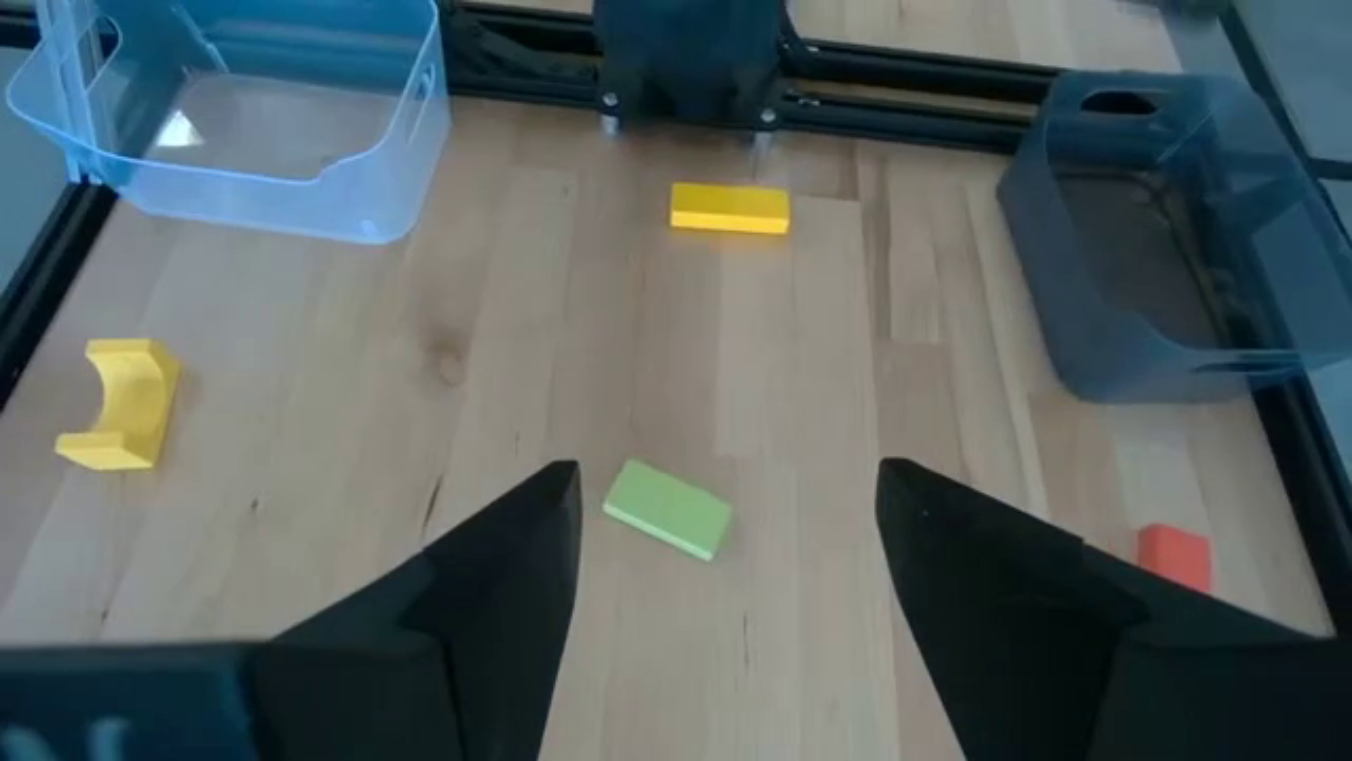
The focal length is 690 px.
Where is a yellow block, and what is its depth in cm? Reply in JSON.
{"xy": [710, 208], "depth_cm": 43.9}
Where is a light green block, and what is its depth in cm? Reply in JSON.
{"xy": [672, 510], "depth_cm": 35.1}
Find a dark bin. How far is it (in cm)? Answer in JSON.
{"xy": [1179, 244], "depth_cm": 46.9}
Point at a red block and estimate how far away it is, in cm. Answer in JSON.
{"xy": [1171, 550], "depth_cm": 35.8}
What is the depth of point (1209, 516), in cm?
38.2
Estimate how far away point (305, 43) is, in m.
0.45
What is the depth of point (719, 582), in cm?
34.8
